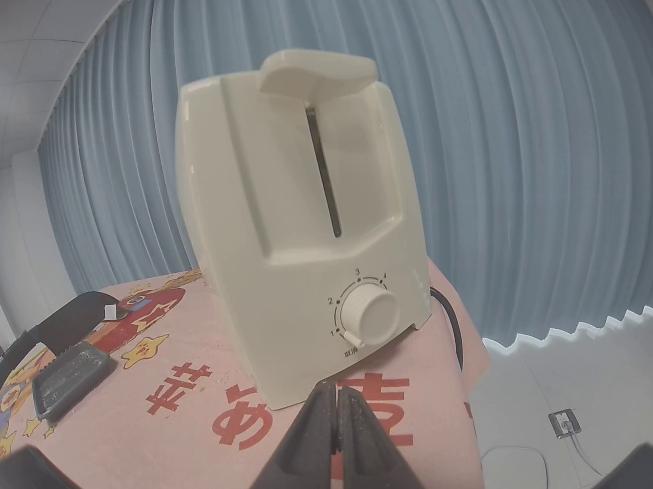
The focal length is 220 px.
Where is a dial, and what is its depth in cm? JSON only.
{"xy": [366, 312], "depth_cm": 9.9}
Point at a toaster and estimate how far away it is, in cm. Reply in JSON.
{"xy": [295, 218], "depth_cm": 9.2}
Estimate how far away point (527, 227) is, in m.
0.72
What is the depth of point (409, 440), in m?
0.08
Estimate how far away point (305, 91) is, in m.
0.08
